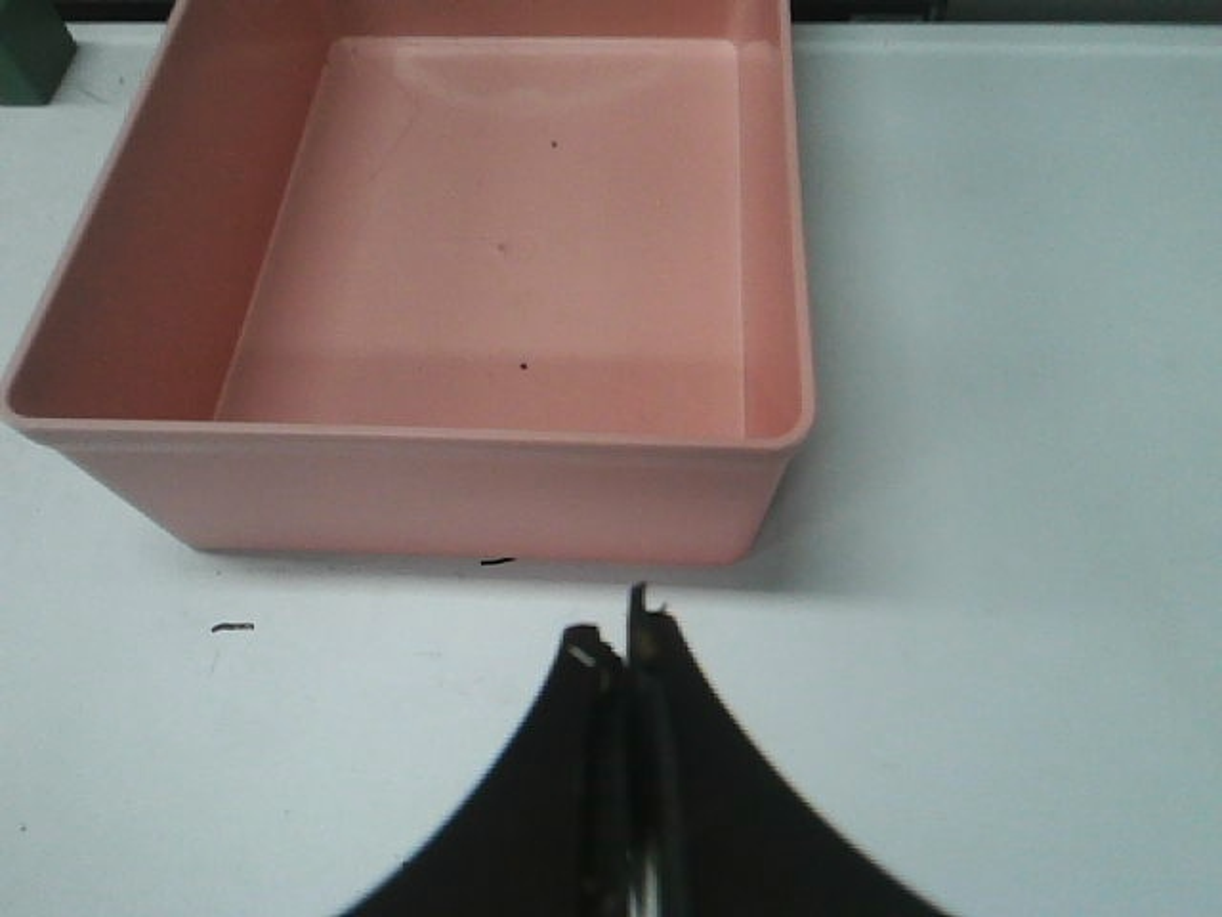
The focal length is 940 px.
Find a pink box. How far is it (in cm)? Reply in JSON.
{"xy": [426, 276], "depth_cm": 42.0}
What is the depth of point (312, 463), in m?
0.281
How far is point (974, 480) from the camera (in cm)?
36.3
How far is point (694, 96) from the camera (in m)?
0.473
